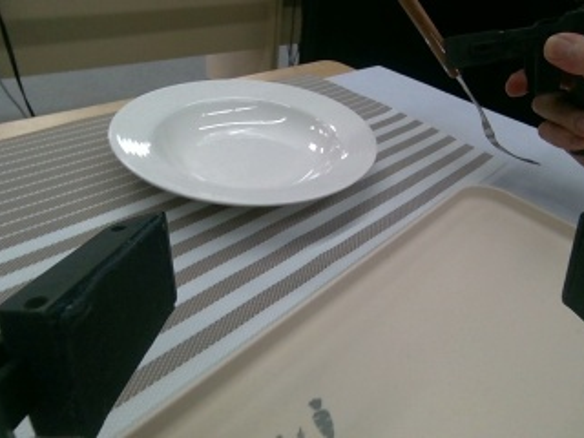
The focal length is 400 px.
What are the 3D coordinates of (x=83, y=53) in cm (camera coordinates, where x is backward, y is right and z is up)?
(-143.8, -72.2, 57.5)

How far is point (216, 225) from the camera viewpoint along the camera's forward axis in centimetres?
28.8

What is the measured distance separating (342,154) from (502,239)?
0.146 m

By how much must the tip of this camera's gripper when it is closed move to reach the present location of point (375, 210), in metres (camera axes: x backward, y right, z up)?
(-0.208, 0.048, 0.009)

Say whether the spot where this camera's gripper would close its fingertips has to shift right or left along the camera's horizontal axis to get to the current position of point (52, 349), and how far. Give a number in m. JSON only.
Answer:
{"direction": "left", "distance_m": 0.053}

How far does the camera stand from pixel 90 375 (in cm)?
6.5

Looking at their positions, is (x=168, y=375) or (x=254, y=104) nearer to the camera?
(x=168, y=375)

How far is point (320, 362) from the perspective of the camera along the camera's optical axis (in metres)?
0.204

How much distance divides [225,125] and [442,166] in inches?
8.55

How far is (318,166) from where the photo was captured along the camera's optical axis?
1.122 feet

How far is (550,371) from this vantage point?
208 millimetres

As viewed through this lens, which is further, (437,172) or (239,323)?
(437,172)

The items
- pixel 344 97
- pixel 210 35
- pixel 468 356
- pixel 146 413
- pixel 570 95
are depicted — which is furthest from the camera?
pixel 210 35

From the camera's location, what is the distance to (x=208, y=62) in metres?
2.455

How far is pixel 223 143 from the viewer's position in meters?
0.367

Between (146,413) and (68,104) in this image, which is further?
(68,104)

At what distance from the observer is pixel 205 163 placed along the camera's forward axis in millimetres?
340

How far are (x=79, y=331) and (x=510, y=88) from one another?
35.9 cm

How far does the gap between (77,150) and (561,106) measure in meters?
0.404

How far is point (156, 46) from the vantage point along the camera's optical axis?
1588 millimetres

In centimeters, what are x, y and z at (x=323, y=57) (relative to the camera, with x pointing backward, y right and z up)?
(-154.4, 12.8, 63.3)

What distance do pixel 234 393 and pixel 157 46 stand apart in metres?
1.667

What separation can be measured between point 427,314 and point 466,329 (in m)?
0.024

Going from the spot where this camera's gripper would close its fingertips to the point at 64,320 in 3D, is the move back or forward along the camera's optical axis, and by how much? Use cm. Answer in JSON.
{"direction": "back", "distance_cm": 5.1}

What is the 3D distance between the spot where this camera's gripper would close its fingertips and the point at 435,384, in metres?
0.134

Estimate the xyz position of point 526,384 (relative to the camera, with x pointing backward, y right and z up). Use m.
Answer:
(-0.201, 0.126, -0.089)

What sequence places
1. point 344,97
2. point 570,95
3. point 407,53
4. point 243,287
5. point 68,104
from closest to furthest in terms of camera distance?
1. point 243,287
2. point 570,95
3. point 344,97
4. point 407,53
5. point 68,104
